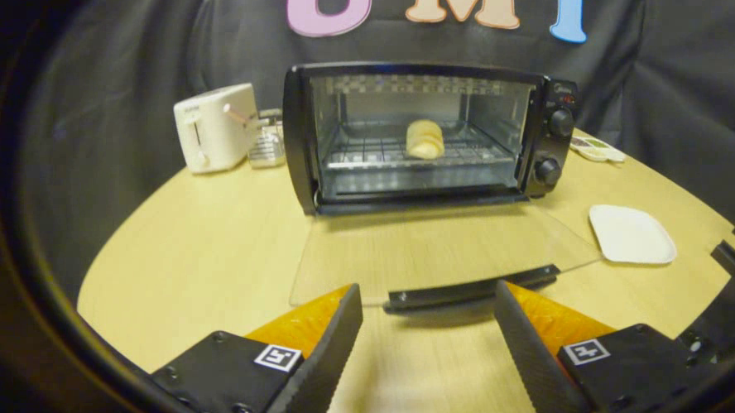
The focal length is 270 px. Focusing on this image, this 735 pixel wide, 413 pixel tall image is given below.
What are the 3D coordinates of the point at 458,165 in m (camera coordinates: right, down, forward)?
(0.121, -0.063, 0.342)

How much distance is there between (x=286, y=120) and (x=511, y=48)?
74.2cm

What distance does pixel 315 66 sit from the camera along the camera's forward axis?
0.725 ft

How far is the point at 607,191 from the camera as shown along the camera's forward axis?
336 millimetres

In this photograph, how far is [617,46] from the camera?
47.6 centimetres

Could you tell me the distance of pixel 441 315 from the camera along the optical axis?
0.211 metres

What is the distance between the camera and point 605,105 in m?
0.648

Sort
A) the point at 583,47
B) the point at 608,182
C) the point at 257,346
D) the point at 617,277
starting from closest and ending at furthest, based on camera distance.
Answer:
the point at 257,346, the point at 617,277, the point at 608,182, the point at 583,47

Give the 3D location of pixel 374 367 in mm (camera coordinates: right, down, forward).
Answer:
(-3, 144, 177)

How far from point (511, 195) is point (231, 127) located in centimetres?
50.3

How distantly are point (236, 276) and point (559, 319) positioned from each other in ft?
0.962

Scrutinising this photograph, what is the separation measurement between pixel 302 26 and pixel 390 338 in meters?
0.848

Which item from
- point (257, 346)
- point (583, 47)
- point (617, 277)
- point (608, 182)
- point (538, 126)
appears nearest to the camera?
point (257, 346)

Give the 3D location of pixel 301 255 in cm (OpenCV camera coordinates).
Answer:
(-7.4, 6.2, 29.1)

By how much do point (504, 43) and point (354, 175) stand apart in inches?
27.12

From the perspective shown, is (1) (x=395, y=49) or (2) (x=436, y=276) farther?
(1) (x=395, y=49)

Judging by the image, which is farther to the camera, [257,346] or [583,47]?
[583,47]

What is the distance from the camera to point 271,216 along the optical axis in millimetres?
359

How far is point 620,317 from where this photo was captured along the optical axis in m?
0.152

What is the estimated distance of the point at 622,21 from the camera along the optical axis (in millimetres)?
392

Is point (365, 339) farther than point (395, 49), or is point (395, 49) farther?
point (395, 49)

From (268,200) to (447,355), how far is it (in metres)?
0.333

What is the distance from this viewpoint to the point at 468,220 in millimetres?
315
